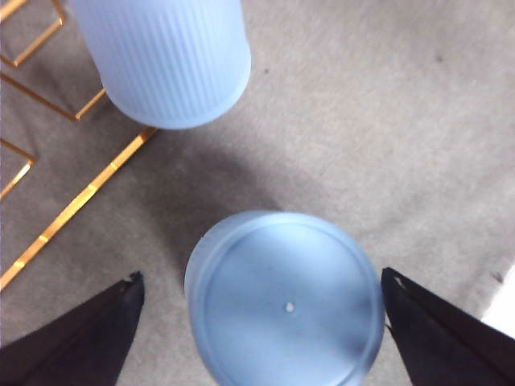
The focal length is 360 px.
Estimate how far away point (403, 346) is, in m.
0.106
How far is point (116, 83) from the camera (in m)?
0.169
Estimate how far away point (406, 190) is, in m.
0.249
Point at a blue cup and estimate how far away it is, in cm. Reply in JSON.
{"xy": [172, 58], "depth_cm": 15.1}
